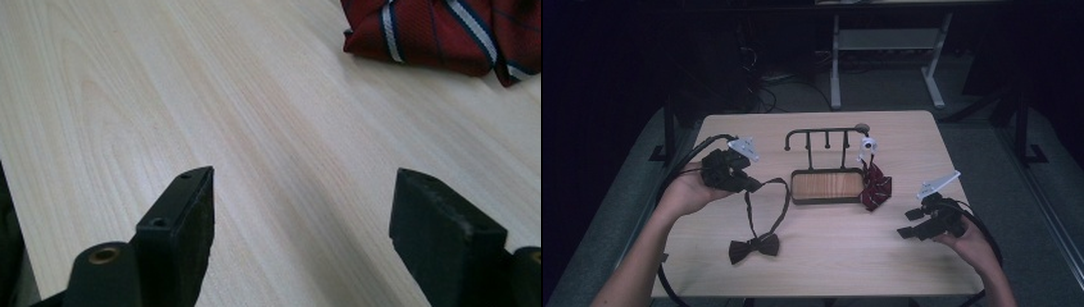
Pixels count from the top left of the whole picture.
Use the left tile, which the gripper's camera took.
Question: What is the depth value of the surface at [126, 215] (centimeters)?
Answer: 17.4 centimeters.

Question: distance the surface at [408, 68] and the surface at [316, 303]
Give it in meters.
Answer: 0.122 meters.

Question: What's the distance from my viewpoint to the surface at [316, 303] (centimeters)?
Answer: 14.1 centimeters.

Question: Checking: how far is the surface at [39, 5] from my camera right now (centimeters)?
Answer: 24.7 centimeters.

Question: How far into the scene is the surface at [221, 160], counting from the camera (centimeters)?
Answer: 17.4 centimeters.

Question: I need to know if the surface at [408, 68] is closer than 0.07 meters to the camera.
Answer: No.

